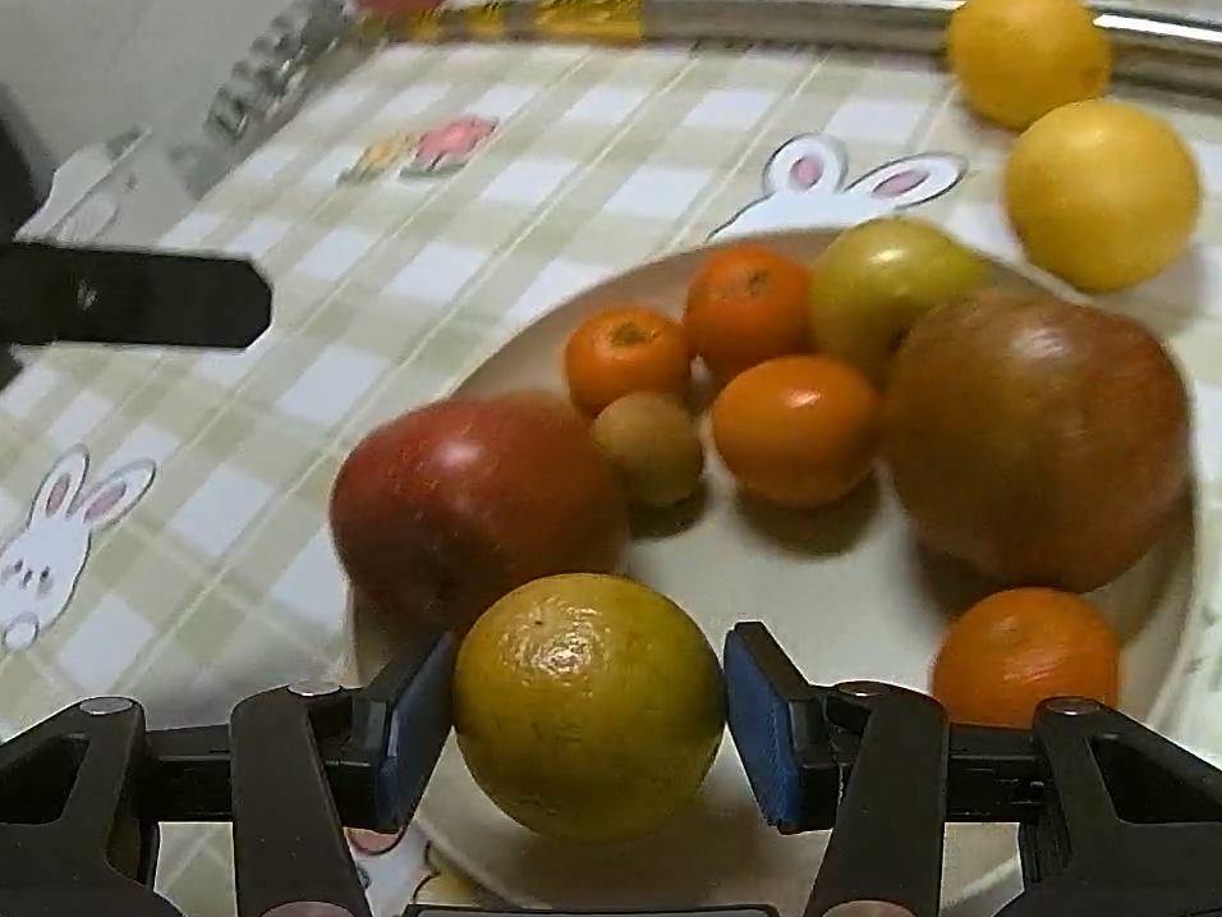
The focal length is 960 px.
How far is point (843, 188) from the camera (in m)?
0.320
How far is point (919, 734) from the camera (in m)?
0.087
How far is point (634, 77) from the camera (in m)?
0.430
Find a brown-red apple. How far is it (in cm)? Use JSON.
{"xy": [459, 500], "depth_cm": 19.4}
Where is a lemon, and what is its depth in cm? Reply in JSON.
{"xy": [587, 697], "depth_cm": 12.2}
